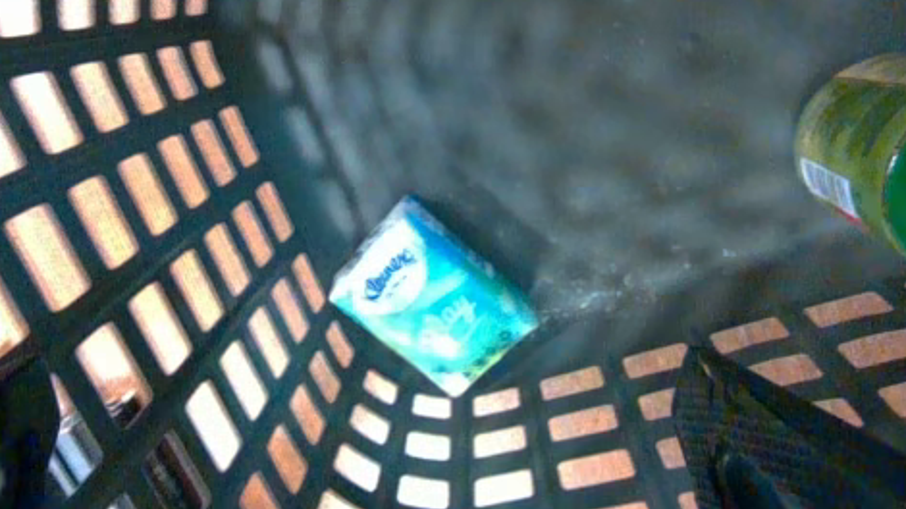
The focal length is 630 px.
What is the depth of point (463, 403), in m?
0.277
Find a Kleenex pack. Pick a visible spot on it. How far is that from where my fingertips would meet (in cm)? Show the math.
Where the fingertips would meet: pixel (364, 386), depth ≈ 9.5 cm
Kleenex pack: pixel (421, 290), depth ≈ 25.7 cm
Ahead = object depth - fingertip depth = 25.7 - 9.5 = 16.2 cm
Right of the fingertips ≈ 2.2 cm
Down from the fingertips ≈ 1.8 cm
Straight-line distance = sqrt(ahead^2 + right^2 + down^2) = sqrt(16.2^2 + 2.2^2 + 1.8^2) = 16.4 cm
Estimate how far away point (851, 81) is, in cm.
22.7
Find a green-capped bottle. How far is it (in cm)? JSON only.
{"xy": [893, 118], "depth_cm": 19.5}
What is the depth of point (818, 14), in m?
0.234
